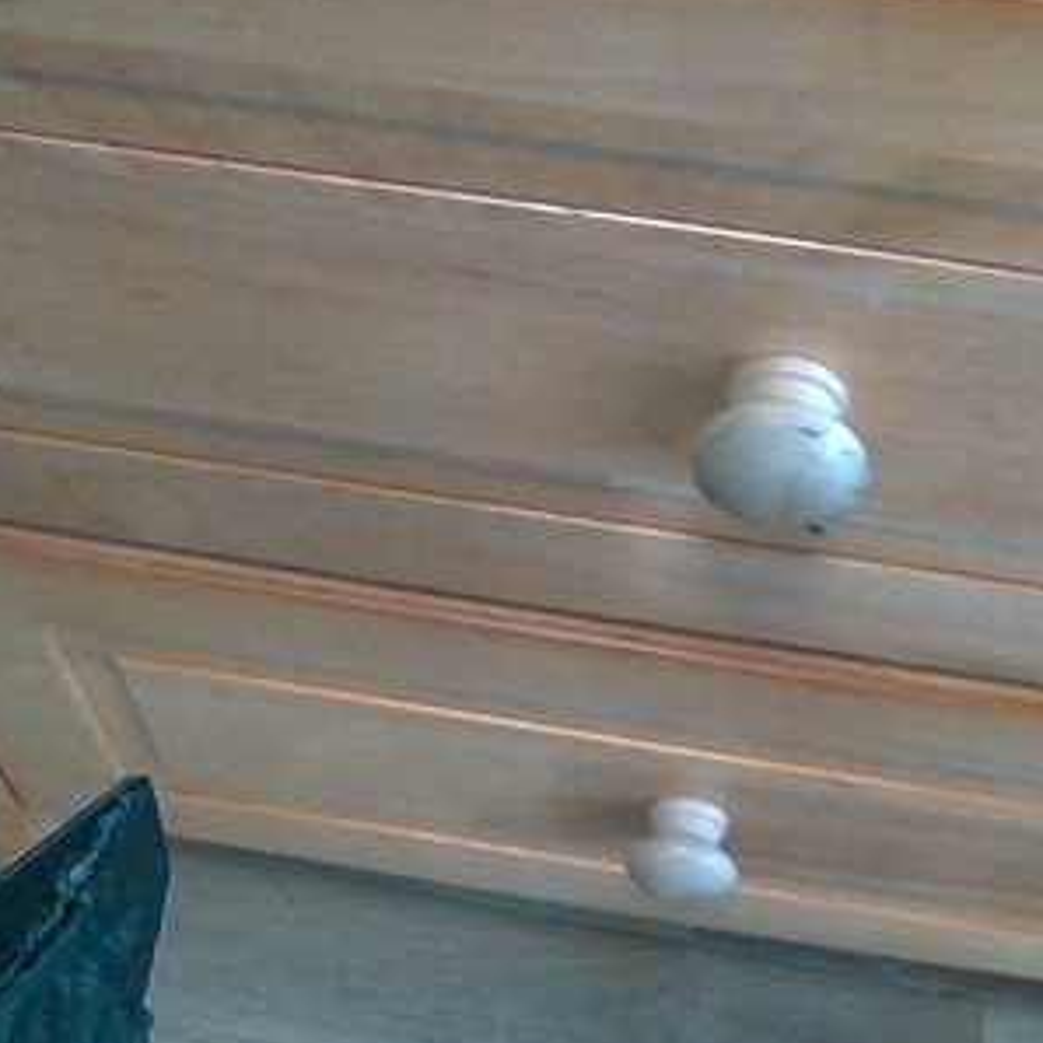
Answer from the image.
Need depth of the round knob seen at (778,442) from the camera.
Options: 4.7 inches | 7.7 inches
7.7 inches
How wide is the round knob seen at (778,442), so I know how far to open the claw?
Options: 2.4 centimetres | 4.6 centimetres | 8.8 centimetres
2.4 centimetres
